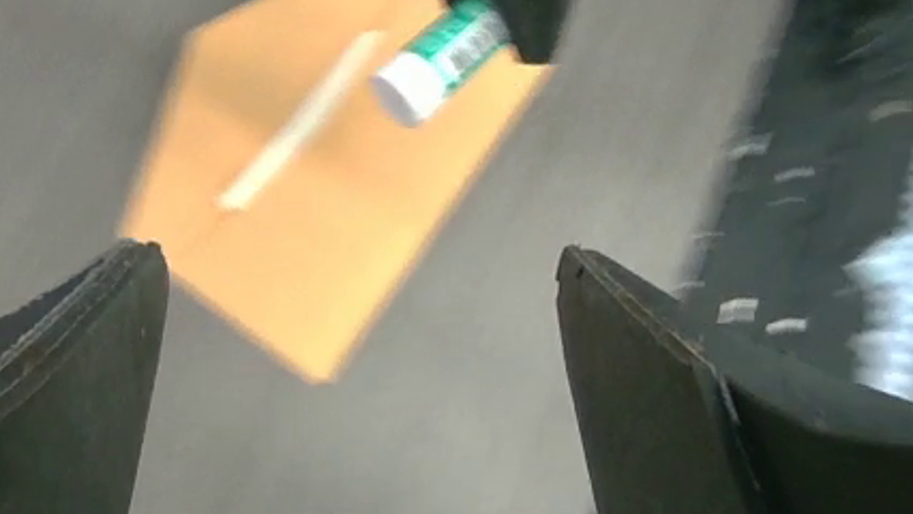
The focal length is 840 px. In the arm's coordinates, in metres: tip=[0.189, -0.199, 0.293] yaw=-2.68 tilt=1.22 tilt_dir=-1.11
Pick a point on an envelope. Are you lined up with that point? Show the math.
Envelope: at (303, 264)
Spot straight below the gripper: (355, 386)
Error right in the picture ~ -0.027 m
Error up in the picture ~ 0.060 m
Picture right, in the arm's axes = (cos(yaw), sin(yaw)) = (cos(-2.68), sin(-2.68)) = (-0.895, -0.445)
Picture up, in the arm's axes = (-sin(yaw), cos(yaw)) = (0.445, -0.895)
Move = error right * picture right + error up * picture up = -0.027 * (-0.895, -0.445) + 0.060 * (0.445, -0.895) = (0.051, -0.042) m
Target = tip + move = (0.189, -0.199) + (0.051, -0.042) = (0.240, -0.241) m
Length of the move = sqrt(0.051**2 + (-0.042)**2) = 0.066 m
Lined up (within 0.02 m)? 0.066 >= 0.02, so no
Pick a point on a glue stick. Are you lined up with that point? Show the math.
Glue stick: at (451, 50)
Spot straight below the gripper: (355, 386)
Error right in the picture ~ 0.025 m
Error up in the picture ~ 0.072 m
Picture right, in the arm's axes = (cos(yaw), sin(yaw)) = (cos(-2.68), sin(-2.68)) = (-0.895, -0.445)
Picture up, in the arm's axes = (-sin(yaw), cos(yaw)) = (0.445, -0.895)
Move = error right * picture right + error up * picture up = 0.025 * (-0.895, -0.445) + 0.072 * (0.445, -0.895) = (0.010, -0.076) m
Target = tip + move = (0.189, -0.199) + (0.010, -0.076) = (0.199, -0.275) m
Length of the move = sqrt(0.010**2 + (-0.076)**2) = 0.077 m
Lined up (within 0.02 m)? 0.077 >= 0.02, so no
